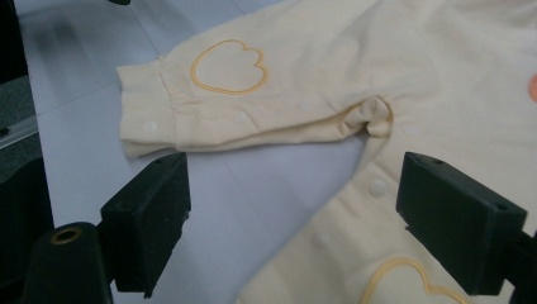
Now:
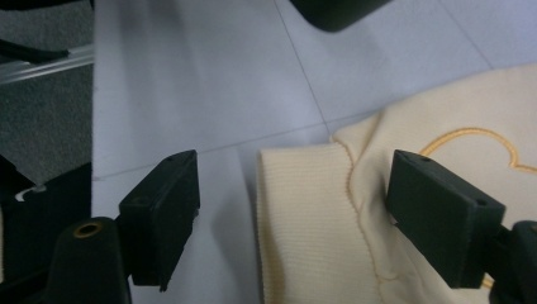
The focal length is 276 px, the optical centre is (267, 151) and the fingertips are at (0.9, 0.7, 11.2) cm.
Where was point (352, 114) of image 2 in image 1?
[172, 46]
